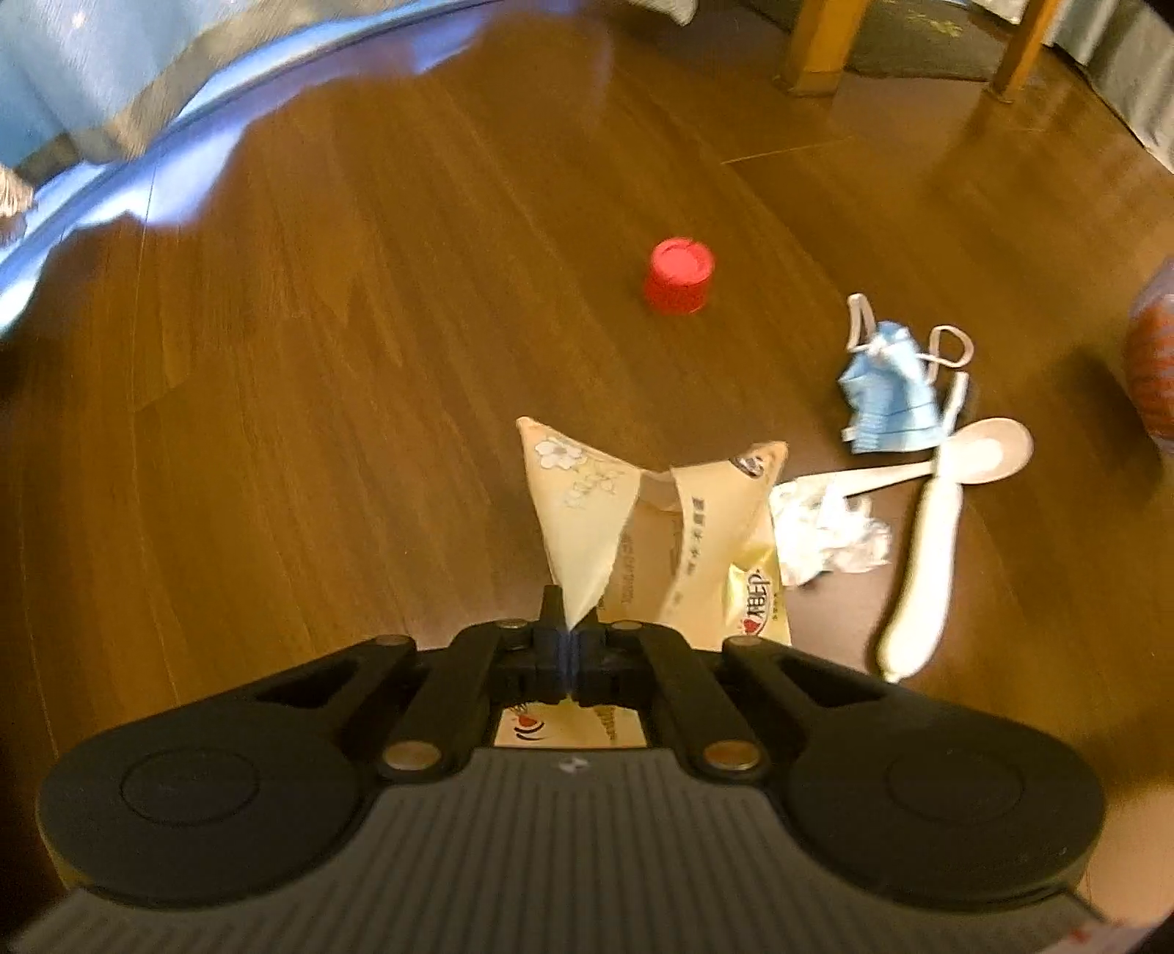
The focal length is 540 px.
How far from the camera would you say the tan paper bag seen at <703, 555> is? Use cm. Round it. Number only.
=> 14
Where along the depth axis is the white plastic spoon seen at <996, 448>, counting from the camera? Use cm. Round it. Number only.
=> 24
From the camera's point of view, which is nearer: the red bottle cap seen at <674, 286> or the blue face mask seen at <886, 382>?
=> blue face mask
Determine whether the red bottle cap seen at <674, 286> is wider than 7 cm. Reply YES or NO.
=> NO
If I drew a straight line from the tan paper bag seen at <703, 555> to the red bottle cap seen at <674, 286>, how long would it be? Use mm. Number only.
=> 172
